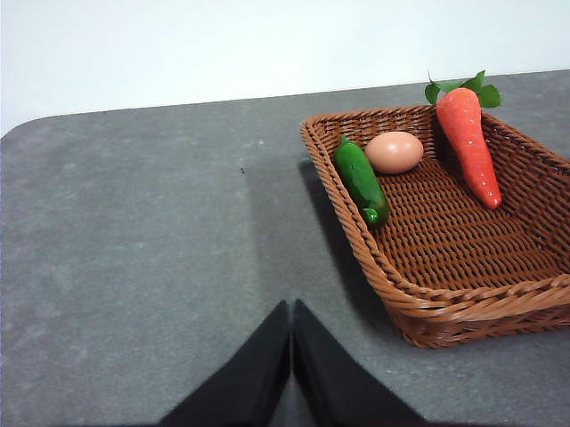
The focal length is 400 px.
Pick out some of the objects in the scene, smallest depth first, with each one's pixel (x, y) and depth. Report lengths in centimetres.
- brown wicker basket: [448, 269]; 30.0 cm
- green cucumber: [355, 171]; 37.5 cm
- red carrot: [459, 104]; 40.2 cm
- brown egg: [394, 152]; 40.5 cm

